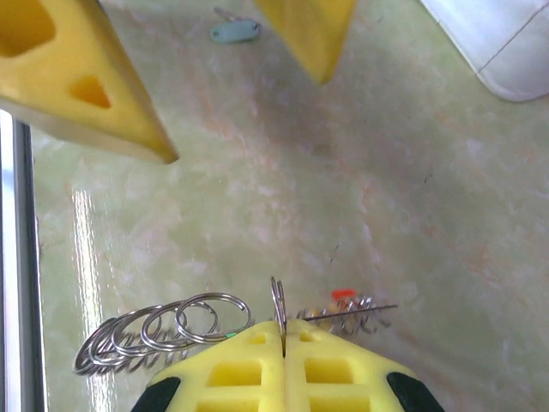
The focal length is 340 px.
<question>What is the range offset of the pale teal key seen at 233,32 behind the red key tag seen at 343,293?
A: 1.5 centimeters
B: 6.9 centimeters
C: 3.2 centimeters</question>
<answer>B</answer>
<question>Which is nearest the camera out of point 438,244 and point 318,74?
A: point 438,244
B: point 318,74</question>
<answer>B</answer>
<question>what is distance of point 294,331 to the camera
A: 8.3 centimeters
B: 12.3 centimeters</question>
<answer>A</answer>
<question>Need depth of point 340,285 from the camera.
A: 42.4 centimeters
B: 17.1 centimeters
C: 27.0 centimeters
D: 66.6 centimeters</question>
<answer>C</answer>
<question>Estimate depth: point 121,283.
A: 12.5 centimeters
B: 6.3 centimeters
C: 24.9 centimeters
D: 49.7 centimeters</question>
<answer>C</answer>
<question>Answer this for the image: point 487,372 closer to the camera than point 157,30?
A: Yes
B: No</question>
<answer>A</answer>
